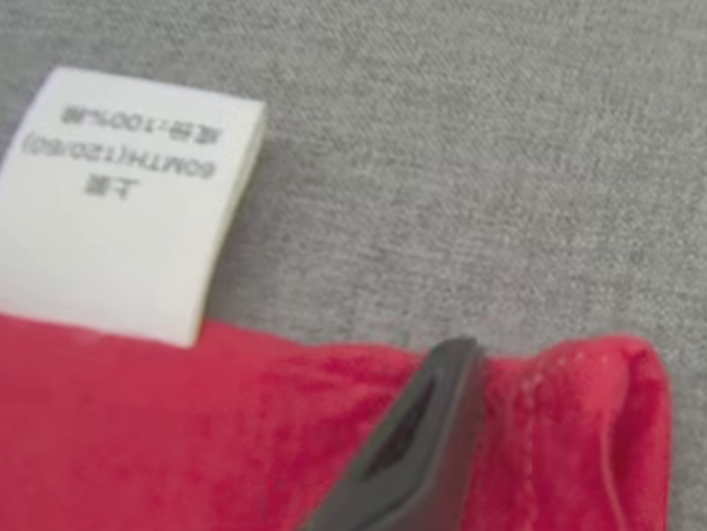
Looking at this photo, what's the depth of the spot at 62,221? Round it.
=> 11 cm
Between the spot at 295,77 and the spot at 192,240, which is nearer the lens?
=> The spot at 192,240
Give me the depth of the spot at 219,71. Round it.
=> 13 cm
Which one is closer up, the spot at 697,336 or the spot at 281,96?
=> The spot at 697,336
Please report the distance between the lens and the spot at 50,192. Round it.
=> 11 cm
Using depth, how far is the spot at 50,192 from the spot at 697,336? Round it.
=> 7 cm
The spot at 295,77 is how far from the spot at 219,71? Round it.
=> 1 cm
